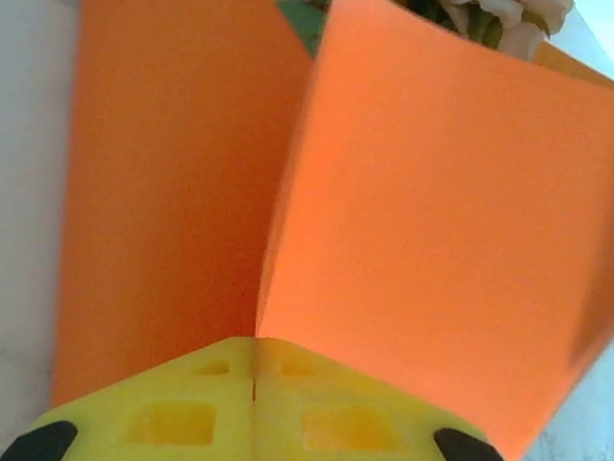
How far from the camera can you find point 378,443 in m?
0.07

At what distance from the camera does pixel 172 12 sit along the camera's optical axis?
141mm

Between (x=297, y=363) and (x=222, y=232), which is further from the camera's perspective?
(x=222, y=232)

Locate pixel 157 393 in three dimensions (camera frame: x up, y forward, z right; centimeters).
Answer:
(-2.1, 7.2, -2.0)

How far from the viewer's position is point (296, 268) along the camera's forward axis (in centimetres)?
13.0

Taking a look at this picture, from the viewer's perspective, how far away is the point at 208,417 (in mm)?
70

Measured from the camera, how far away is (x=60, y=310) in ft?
0.49

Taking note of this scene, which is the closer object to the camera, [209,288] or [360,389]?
[360,389]

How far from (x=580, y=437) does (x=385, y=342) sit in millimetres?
368

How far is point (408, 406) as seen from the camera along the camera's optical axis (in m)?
0.07

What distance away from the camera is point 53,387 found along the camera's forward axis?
0.15m

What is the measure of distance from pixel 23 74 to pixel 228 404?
11.6 centimetres

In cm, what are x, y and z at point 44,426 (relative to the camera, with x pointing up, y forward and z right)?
(-2.3, 6.3, -3.1)

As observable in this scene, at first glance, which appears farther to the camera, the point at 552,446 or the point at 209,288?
the point at 552,446

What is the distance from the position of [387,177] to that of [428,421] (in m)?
0.08

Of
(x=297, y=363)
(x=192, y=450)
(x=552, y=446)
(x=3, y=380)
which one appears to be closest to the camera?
(x=192, y=450)

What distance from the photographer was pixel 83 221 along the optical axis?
0.15 metres

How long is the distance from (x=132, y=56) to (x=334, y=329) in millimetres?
89

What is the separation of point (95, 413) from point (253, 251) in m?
0.09

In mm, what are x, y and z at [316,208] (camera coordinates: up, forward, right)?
(5, 128, 2)

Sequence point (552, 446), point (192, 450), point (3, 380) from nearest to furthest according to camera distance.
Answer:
point (192, 450)
point (3, 380)
point (552, 446)

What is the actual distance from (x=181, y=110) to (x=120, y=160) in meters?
0.02

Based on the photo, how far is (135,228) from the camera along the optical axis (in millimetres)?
146
